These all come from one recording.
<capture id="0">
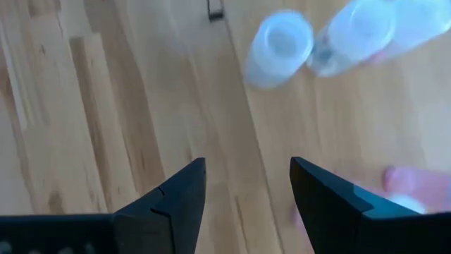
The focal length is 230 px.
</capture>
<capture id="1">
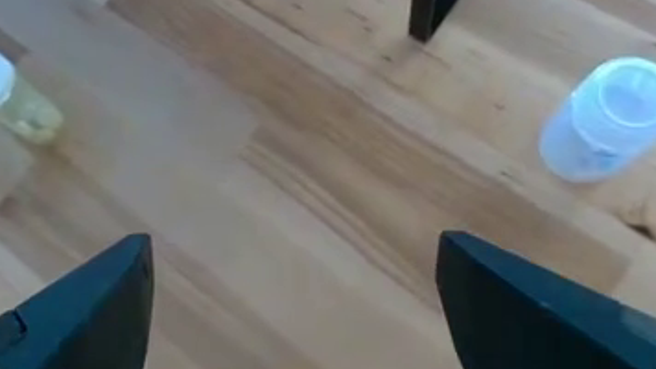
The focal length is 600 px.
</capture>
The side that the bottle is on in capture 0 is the right.
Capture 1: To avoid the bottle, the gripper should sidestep left.
